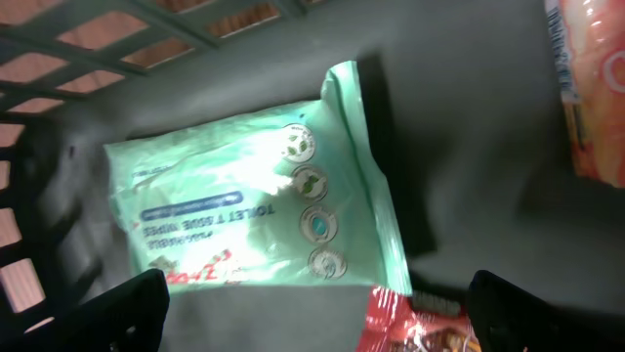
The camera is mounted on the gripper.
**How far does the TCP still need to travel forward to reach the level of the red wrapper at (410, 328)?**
1.5 centimetres

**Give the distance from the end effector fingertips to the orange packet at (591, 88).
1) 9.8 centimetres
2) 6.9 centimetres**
1

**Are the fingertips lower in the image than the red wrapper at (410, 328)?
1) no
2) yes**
1

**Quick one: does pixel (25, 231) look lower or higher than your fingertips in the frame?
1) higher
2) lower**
1

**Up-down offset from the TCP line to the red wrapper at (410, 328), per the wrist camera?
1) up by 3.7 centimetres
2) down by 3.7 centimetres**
2

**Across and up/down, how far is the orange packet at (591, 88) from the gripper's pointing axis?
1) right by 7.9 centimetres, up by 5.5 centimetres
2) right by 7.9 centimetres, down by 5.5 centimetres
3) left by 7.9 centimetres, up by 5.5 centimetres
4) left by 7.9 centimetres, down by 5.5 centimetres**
1

